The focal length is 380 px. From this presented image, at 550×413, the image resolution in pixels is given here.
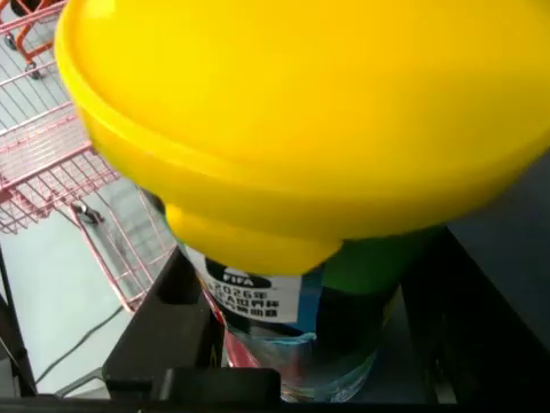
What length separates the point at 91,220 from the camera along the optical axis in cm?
139.4

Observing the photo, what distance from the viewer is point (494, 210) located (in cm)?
27.9

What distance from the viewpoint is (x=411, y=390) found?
21.4 centimetres

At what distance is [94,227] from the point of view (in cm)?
137.4

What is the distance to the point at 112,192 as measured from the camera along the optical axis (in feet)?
4.510

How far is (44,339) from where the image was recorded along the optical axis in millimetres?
1140

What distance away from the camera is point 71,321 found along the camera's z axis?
116.0 cm

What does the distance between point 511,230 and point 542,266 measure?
0.031 meters

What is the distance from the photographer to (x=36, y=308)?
47.16 inches

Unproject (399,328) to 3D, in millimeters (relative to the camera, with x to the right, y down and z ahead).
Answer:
(78, 77, 236)

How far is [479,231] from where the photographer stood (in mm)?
270

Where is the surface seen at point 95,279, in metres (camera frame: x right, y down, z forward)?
(-0.574, 0.235, 1.227)

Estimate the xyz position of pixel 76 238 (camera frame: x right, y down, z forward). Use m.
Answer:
(-0.689, 0.110, 1.329)

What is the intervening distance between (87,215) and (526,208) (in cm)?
142.9
